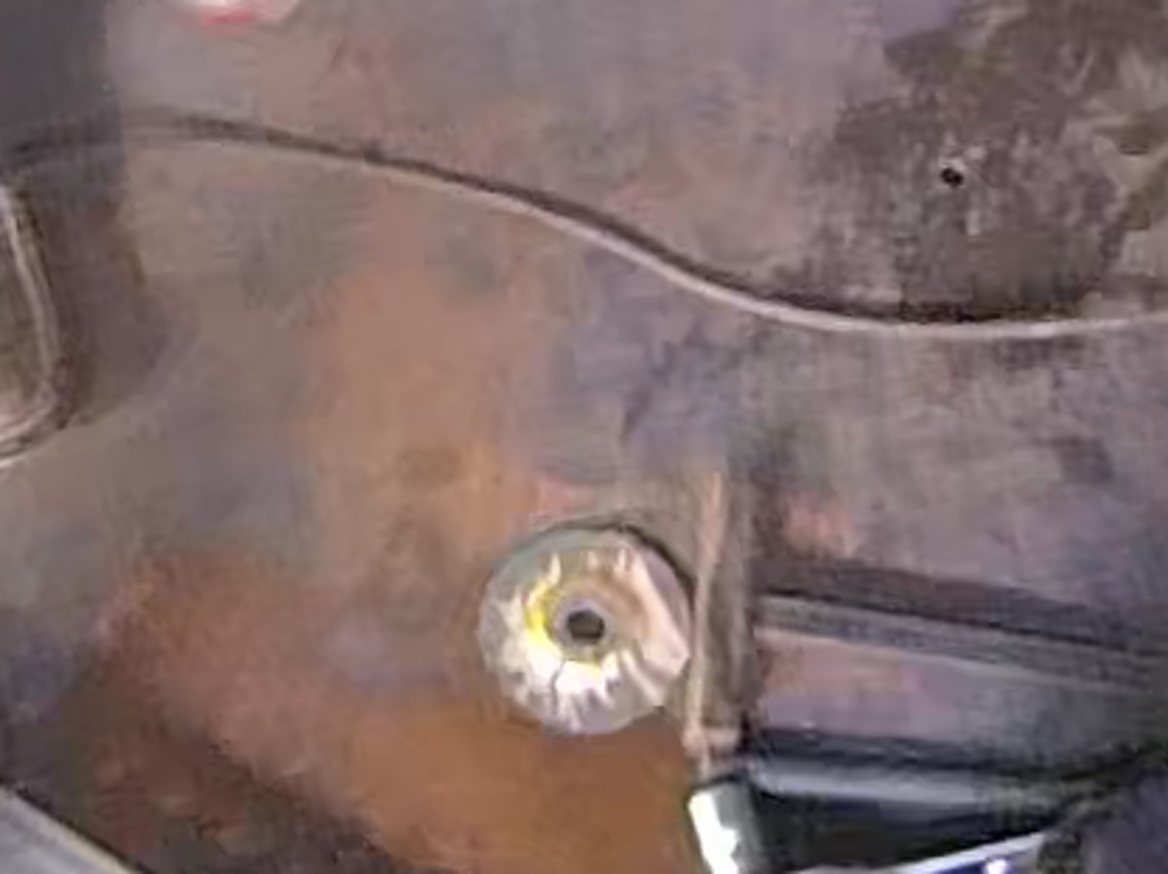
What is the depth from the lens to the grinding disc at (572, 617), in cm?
69.7
